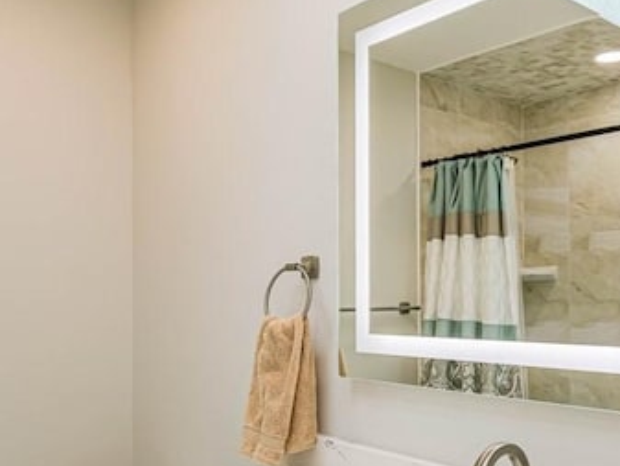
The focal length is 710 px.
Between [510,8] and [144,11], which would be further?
[144,11]

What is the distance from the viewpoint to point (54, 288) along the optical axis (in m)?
2.35

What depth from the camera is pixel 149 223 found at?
2432 millimetres

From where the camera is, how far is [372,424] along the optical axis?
1489 millimetres

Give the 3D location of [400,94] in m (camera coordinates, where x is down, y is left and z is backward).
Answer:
(-0.29, -0.19, -1.51)

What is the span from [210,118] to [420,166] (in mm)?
857

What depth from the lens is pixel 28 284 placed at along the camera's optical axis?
2299 millimetres

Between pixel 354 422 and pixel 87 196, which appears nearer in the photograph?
pixel 354 422

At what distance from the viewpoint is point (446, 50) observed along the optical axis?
4.61ft

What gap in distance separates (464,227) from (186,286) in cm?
109

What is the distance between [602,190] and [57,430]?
6.20 feet

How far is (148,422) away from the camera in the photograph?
237cm

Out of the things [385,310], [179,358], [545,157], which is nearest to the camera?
[545,157]

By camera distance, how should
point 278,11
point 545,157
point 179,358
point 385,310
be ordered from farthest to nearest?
point 179,358 → point 278,11 → point 385,310 → point 545,157

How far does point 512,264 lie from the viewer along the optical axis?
4.11ft

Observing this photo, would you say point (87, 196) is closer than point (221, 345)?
No

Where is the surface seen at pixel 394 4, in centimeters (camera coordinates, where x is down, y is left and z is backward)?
(-46, -18, -150)

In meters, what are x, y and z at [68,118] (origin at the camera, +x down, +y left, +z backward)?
(-0.37, 0.80, -2.43)

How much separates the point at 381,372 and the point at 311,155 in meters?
0.56

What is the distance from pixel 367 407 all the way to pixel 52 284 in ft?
4.26

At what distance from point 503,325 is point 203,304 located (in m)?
1.08

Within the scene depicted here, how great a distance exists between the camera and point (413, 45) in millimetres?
1471

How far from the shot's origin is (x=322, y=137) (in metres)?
1.68
